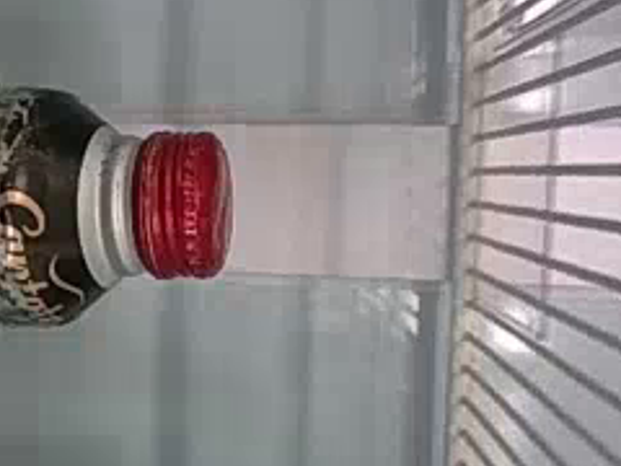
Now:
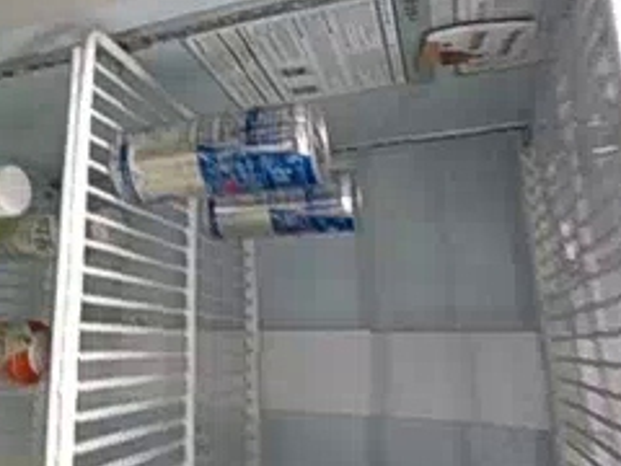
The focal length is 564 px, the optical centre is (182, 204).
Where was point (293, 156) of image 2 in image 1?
out of view
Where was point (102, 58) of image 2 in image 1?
out of view
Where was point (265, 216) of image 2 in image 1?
out of view
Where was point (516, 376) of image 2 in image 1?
[402, 200]
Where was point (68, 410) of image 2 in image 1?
out of view
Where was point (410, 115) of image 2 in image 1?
out of view
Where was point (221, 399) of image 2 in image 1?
out of view
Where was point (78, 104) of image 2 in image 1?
out of view
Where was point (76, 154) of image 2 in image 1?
out of view
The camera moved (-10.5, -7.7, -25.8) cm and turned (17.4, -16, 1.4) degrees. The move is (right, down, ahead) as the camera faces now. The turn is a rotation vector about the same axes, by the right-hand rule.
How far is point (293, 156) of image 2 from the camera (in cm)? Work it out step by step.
Match in image 1: out of view, so can't triangulate
Depth by eye ≈ 31.9 cm
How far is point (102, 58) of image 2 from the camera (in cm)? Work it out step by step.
Match in image 1: out of view, so can't triangulate
Depth by eye ≈ 38.6 cm
